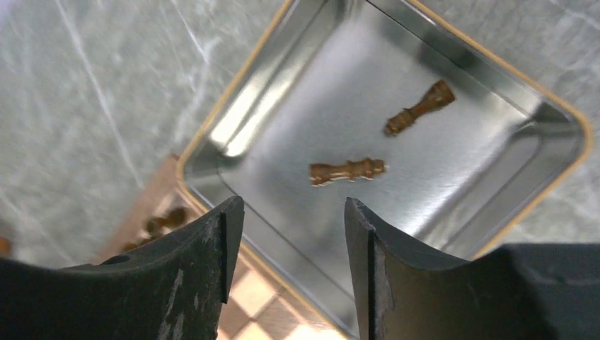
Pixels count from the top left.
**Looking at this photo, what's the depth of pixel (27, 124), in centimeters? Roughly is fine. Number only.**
33

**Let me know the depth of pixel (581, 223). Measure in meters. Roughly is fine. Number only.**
0.20

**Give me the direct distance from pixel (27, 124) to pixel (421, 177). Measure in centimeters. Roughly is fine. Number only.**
40

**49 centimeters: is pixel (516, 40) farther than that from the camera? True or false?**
false

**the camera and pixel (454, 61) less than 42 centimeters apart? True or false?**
true

